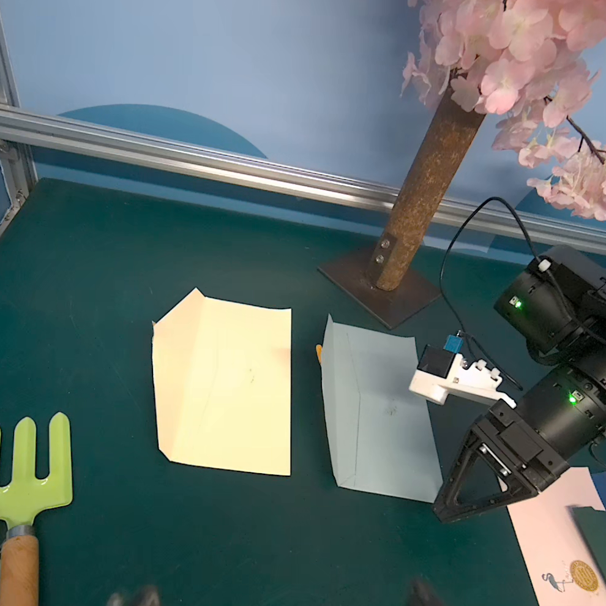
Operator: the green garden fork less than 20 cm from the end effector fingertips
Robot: nope
